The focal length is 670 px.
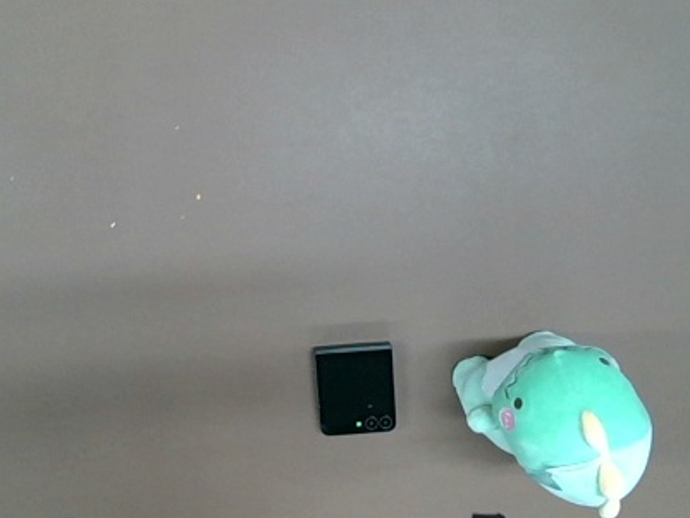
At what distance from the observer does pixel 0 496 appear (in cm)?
61.8

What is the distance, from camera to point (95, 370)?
610mm

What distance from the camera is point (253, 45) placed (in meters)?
0.584

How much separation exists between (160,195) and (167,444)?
0.235m

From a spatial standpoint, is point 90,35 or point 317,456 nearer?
point 90,35

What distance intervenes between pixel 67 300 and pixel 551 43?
0.490 m

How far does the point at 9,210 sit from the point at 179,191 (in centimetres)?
15.6

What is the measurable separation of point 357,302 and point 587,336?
0.218 metres

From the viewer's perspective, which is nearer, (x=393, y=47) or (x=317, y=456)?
(x=393, y=47)

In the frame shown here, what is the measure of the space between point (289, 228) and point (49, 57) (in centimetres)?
25.7

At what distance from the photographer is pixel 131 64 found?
1.906 feet

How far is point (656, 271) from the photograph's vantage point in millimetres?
621

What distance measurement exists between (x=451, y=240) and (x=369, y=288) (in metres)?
0.087

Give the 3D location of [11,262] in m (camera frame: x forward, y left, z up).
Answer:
(0.595, 0.305, -0.003)

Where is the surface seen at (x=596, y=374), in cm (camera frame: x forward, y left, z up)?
(45.7, -17.1, -7.9)

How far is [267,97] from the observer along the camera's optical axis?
58.9 cm

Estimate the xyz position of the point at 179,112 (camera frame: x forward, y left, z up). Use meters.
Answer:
(0.588, 0.146, 0.129)

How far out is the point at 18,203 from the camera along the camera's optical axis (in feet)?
1.936

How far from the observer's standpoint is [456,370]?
2.011 ft

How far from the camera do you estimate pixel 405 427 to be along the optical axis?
0.629m
